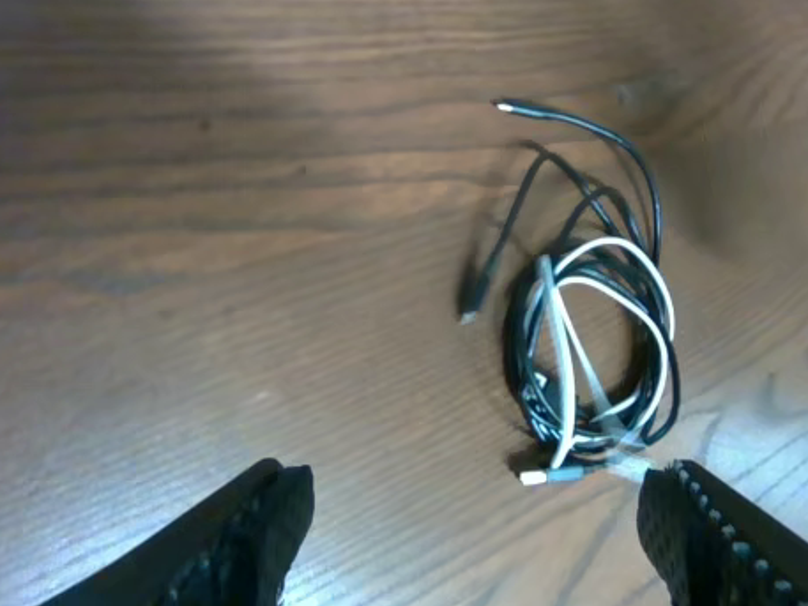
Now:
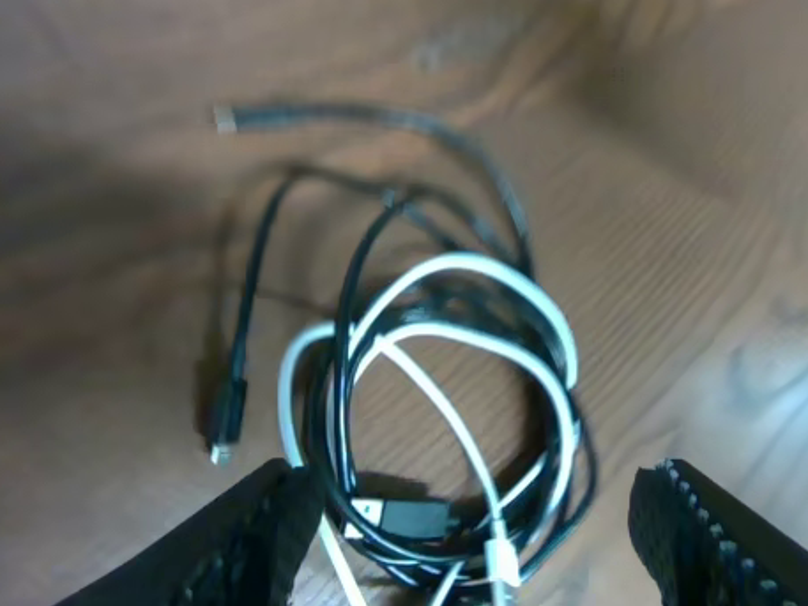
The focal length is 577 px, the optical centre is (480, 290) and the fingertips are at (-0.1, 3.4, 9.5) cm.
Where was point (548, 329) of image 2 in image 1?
[662, 304]
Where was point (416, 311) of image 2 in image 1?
[586, 268]
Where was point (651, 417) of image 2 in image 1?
[705, 398]
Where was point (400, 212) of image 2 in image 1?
[592, 199]
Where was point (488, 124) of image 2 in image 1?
[653, 154]
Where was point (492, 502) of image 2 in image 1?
[599, 410]
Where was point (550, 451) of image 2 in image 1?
[644, 389]
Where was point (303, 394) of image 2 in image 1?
[509, 300]
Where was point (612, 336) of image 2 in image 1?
[692, 332]
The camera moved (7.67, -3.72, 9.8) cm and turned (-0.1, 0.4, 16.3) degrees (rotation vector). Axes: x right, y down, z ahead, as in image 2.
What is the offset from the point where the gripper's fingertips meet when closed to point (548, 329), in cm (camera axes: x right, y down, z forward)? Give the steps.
Match in image 1: (662, 304)
Lens distortion: small
With the camera's turn undone = (662, 304) rotated by (0.1, -0.4, -16.3) degrees = (654, 252)
Parallax in x = 654 - 548 = 106 px
Pixels from centre = 654 - 480 = 174 px
Depth = (focal length * move right - pixels from centre * move ahead) / parallax = (577 * 7.67 - 174 * 9.8) / 106 = (4425.59 - 1705.2) / 106 = 2720.39 / 106 = 25.7 cm
Right of the camera = (x - centre x) * depth / focal length = (548 - 480) * 25.7 / 577 = 3.0 cm
Down from the camera = (y - centre y) * depth / focal length = (329 - 290) * 25.7 / 577 = 1.7 cm
Offset = (right, down, depth) - fingertips = (3.0, 1.7, 25.7) - (-0.1, 3.4, 9.5) = (3.1, -1.7, 16.2) cm
Between the fingers? no
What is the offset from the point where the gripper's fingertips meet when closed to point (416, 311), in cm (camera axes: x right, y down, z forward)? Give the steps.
Match in image 1: (586, 268)
Lens distortion: small
With the camera's turn undone = (586, 268) rotated by (0.1, -0.4, -16.3) degrees = (571, 239)
Parallax in x = 571 - 416 = 155 px
Pixels from centre = 571 - 480 = 91 px
Depth = (focal length * move right - pixels from centre * move ahead) / parallax = (577 * 7.67 - 91 * 9.8) / 155 = (4425.59 - 891.8) / 155 = 3533.79 / 155 = 22.8 cm
Right of the camera = (x - centre x) * depth / focal length = (416 - 480) * 22.8 / 577 = -2.5 cm
Down from the camera = (y - centre y) * depth / focal length = (311 - 290) * 22.8 / 577 = 0.8 cm
Offset = (right, down, depth) - fingertips = (-2.5, 0.8, 22.8) - (-0.1, 3.4, 9.5) = (-2.4, -2.6, 13.3) cm
Between the fingers? no
